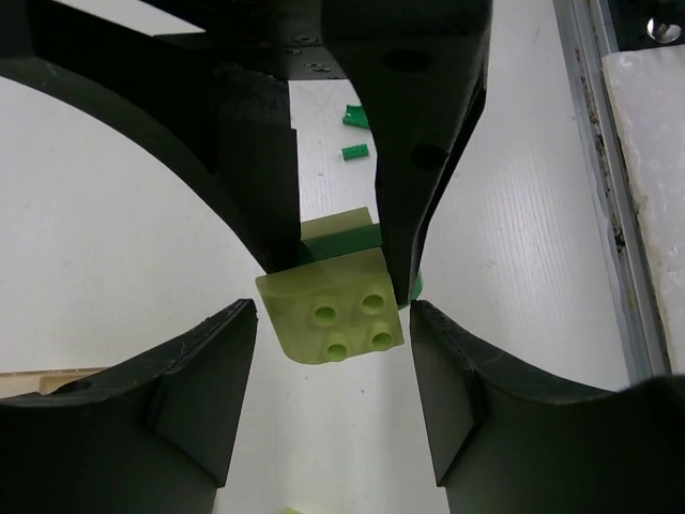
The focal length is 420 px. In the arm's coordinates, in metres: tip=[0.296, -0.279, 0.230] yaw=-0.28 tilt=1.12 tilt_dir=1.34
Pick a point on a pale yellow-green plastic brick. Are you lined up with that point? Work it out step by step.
Pale yellow-green plastic brick: pixel (332, 310)
Where the gripper would land, going straight down: (329, 308)
Error right in the picture ≈ 0.002 m
Error up in the picture ≈ -0.001 m
Picture right, in the arm's axes = (cos(yaw), sin(yaw)) = (cos(-0.28), sin(-0.28)) = (0.961, -0.276)
Picture up, in the arm's axes = (-sin(yaw), cos(yaw)) = (0.276, 0.961)
Move = error right * picture right + error up * picture up = 0.002 * (0.961, -0.276) + (-0.001) * (0.276, 0.961) = (0.002, -0.002) m
Target = tip + move = (0.296, -0.279) + (0.002, -0.002) = (0.298, -0.281) m
Length of the move = sqrt(0.002^2 + (-0.002)^2) = 0.003 m
Lined up (within 0.02 m)? 0.003 < 0.02, so yes
